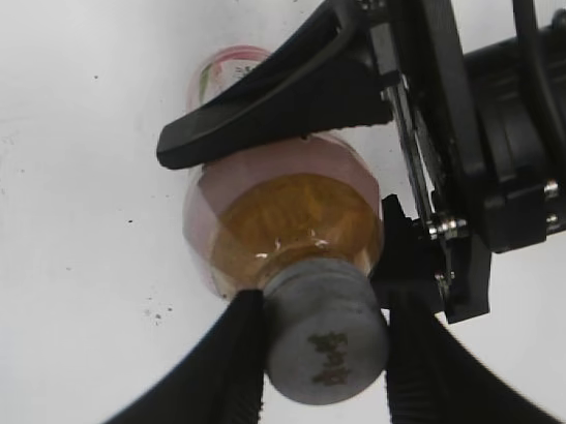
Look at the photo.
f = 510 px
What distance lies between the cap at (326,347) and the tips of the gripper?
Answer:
1.3 centimeters away.
